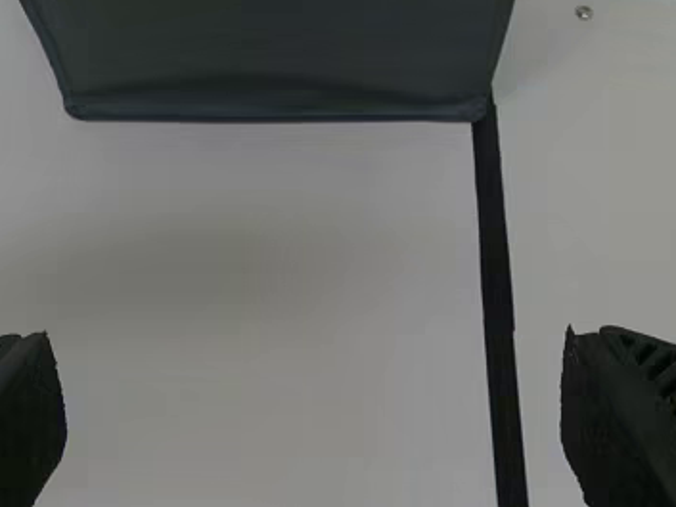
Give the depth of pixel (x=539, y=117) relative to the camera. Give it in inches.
Maybe 21.6 in.

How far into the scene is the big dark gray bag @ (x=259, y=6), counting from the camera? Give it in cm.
The depth is 44.7 cm.

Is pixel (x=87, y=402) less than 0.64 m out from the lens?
Yes.

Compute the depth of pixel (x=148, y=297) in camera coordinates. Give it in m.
Roughly 0.474 m from the viewpoint.

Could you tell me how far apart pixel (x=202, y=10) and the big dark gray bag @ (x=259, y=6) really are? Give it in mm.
~34 mm

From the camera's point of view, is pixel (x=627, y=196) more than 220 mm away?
Yes.

